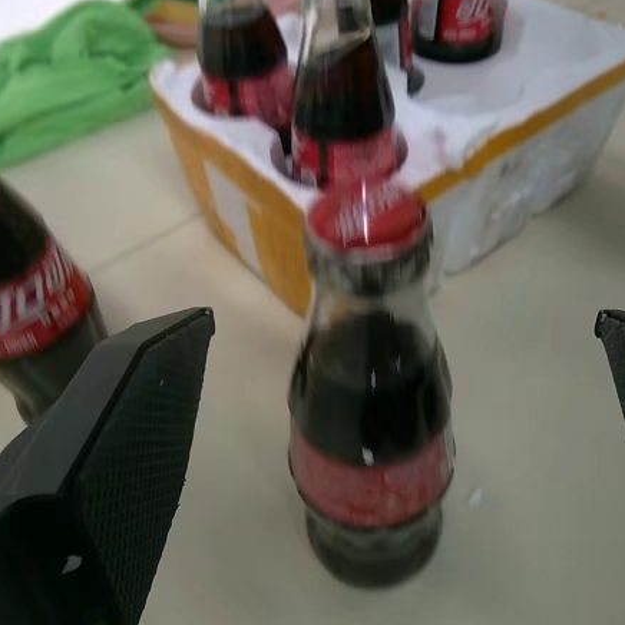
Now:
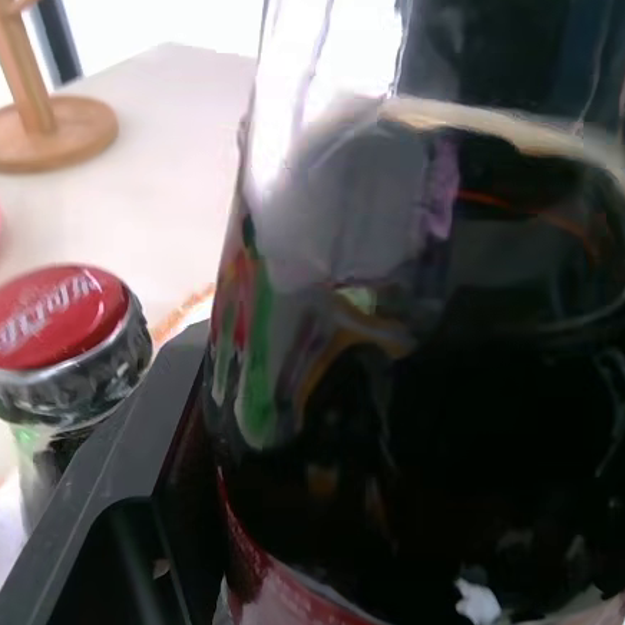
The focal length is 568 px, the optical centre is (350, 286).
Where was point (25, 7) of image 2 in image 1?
out of view
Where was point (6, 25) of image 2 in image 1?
out of view
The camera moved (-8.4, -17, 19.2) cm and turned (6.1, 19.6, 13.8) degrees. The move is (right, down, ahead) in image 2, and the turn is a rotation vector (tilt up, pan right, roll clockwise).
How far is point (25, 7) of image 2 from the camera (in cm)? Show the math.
Match in image 1: out of view, so can't triangulate
Estimated depth ≈ 45.5 cm
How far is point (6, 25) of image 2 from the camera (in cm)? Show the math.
Match in image 1: out of view, so can't triangulate
Estimated depth ≈ 45.7 cm
